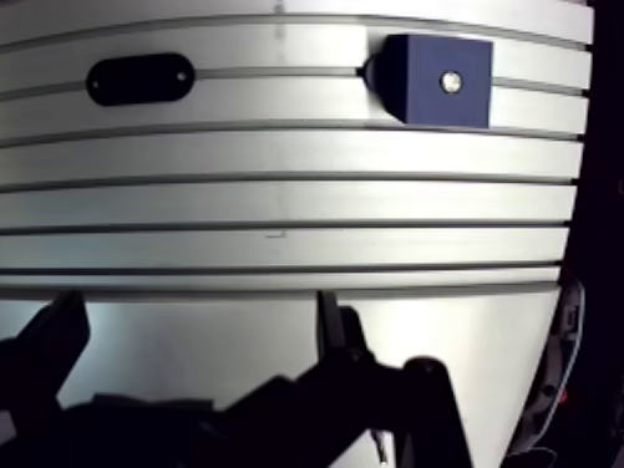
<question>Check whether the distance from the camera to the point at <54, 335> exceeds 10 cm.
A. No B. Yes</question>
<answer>B</answer>
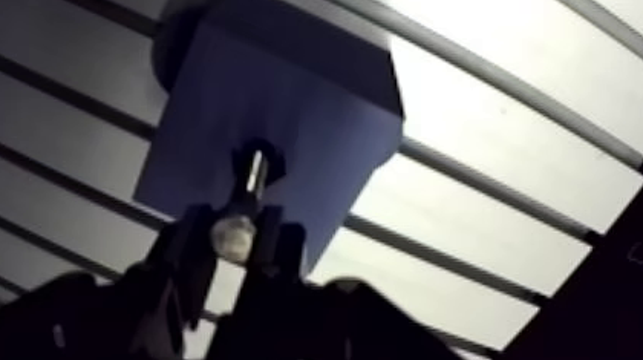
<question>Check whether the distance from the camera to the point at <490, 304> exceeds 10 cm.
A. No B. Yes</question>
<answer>B</answer>
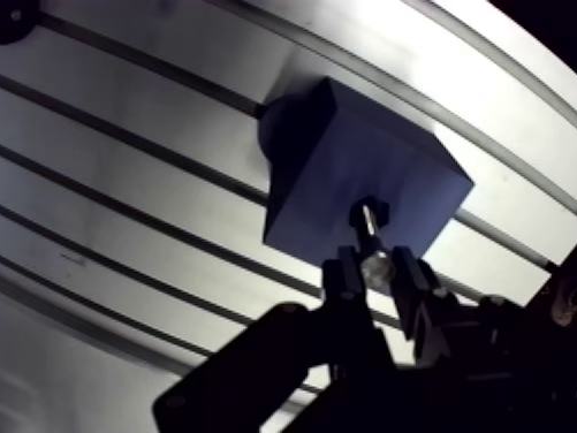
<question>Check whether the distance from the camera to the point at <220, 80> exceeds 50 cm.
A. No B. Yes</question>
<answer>A</answer>
